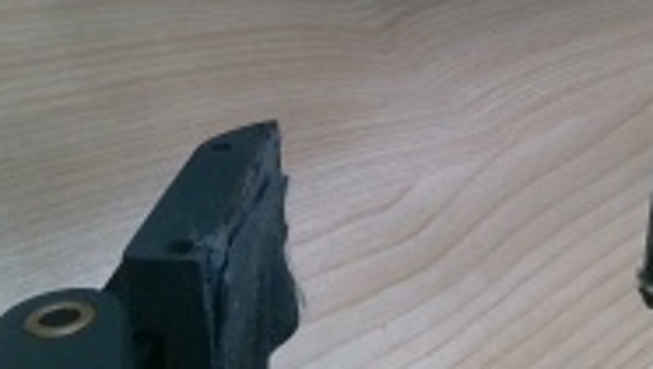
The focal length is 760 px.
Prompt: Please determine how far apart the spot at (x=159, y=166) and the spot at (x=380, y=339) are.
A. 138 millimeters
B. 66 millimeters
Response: B

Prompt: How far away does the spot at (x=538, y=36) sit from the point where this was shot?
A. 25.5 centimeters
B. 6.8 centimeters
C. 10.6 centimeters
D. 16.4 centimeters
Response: A

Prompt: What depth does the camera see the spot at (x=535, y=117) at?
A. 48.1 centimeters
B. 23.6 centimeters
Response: B

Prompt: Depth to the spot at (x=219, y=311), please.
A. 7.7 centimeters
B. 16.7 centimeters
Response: A

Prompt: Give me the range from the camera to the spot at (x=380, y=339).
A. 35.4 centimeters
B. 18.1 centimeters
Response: B

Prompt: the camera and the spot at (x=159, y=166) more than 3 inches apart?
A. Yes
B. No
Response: A

